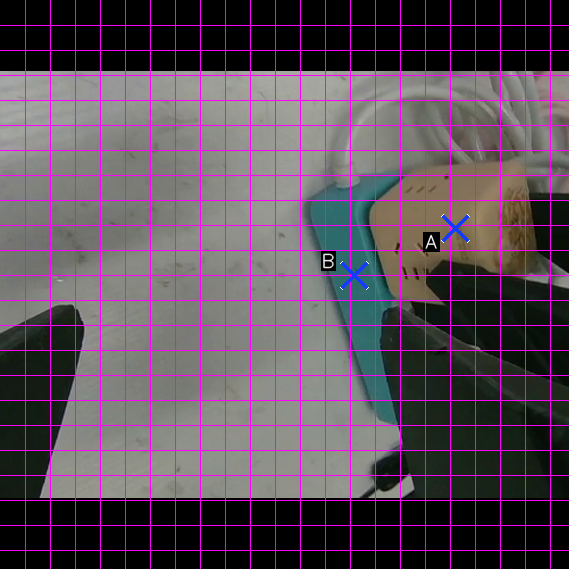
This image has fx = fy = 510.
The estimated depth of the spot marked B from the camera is 28 centimeters.
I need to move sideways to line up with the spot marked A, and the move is 10 centimeters to the right.
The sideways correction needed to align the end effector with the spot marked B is 6 centimeters to the right.
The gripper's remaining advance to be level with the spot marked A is 7 centimeters.
